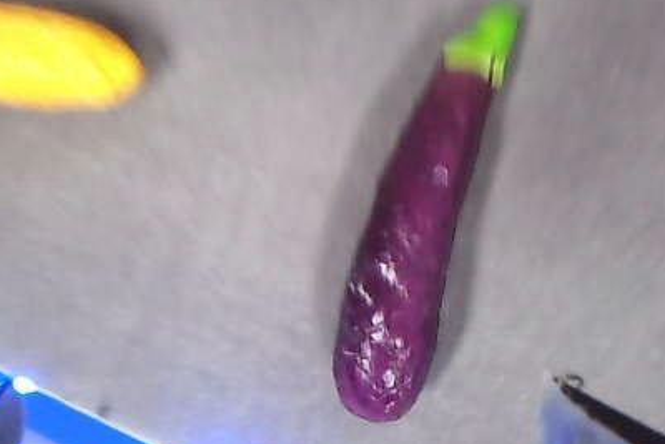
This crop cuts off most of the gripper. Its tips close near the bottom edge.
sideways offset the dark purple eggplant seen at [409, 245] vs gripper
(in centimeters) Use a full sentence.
Laterally, the dark purple eggplant seen at [409, 245] lies away from the gripper tips by 4.5 centimeters to the right.
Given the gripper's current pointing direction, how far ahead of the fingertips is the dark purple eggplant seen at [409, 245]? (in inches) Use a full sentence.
Looking down the gripper's axis, the fingertips are behind the dark purple eggplant seen at [409, 245] by 6.5 inches.
